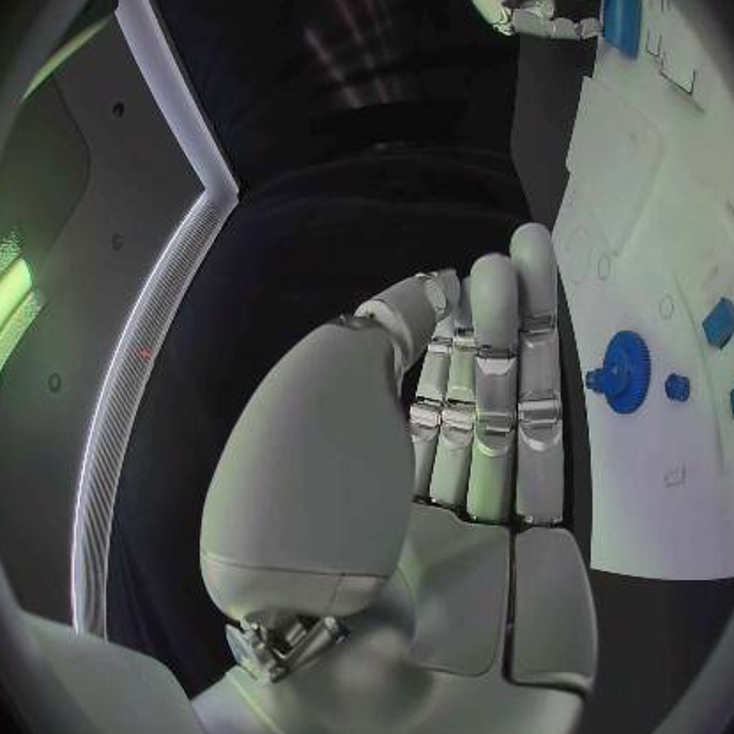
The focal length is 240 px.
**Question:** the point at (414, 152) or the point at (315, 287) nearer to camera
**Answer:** The point at (315, 287)

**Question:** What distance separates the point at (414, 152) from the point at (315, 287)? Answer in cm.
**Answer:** 69.6 cm

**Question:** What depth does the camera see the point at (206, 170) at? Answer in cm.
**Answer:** 121.3 cm

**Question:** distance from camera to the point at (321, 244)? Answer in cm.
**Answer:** 83.7 cm

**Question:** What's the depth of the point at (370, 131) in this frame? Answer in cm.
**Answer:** 97.6 cm

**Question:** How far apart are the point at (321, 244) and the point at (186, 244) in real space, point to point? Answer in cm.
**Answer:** 102.2 cm

